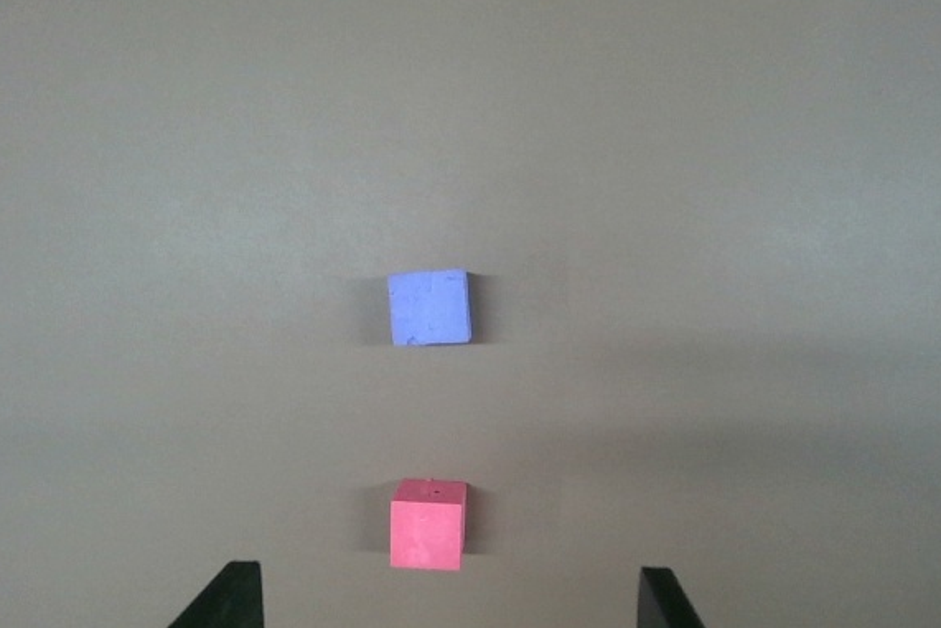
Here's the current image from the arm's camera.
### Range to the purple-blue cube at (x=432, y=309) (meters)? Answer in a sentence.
The distance from the camera to the purple-blue cube at (x=432, y=309) is 0.515 meters.

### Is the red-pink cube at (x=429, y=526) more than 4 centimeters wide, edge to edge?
Yes.

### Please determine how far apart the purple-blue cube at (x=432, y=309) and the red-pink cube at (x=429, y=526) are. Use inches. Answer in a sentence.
The distance separating the purple-blue cube at (x=432, y=309) and the red-pink cube at (x=429, y=526) is roughly 7.2 inches.

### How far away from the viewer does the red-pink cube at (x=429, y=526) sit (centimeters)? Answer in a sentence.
The distance between the lens and the red-pink cube at (x=429, y=526) is 53.9 centimeters.

